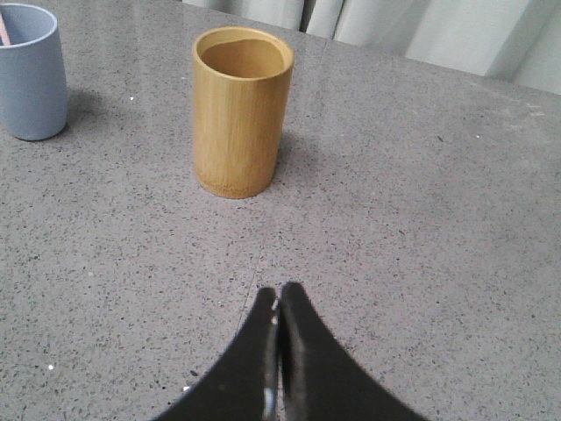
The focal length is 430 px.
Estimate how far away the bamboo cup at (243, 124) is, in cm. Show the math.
True size ≈ 14.7 cm
Edges: (243, 27), (243, 197)
Size in the image = 197 − 27 = 170 px
Distance from the camera = focal length × true size / size in the image = 430 × 14.7 / 170 = 37.2 cm
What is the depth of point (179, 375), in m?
0.289
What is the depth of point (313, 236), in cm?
38.8
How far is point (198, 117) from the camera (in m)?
0.361
